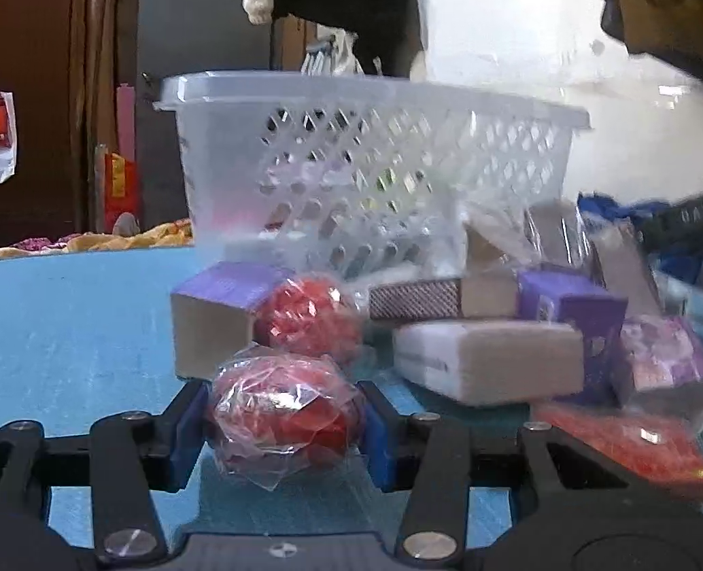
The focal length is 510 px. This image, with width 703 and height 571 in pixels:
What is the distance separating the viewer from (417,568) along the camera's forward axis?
2.37 inches

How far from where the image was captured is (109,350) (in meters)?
0.22

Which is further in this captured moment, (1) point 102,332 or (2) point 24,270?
(2) point 24,270

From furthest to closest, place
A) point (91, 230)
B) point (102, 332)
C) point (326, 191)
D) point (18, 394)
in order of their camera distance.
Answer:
point (91, 230)
point (326, 191)
point (102, 332)
point (18, 394)

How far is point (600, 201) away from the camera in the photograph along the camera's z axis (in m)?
0.83

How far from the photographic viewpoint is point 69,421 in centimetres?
16.5

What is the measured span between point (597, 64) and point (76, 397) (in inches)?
39.31

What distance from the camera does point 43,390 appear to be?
0.18 metres

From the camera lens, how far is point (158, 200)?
2.57 metres

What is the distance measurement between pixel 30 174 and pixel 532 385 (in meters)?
2.43

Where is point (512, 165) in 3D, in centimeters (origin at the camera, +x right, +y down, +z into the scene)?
(10.4, -7.4, 30.5)

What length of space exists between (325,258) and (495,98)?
13.7cm

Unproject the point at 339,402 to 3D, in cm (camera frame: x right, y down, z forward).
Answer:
(-0.3, 3.0, 12.8)

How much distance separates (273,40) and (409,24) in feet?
4.92

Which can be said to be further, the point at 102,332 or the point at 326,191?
the point at 326,191

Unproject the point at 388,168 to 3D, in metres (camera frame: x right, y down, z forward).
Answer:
(0.021, -0.064, 0.273)

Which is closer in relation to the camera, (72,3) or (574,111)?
(574,111)

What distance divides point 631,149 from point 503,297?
788mm

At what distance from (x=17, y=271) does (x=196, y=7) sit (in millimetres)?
2554

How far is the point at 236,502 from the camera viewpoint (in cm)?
14.1

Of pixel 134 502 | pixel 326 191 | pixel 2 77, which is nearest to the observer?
pixel 134 502

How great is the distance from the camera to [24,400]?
0.17m

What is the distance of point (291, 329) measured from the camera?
183mm
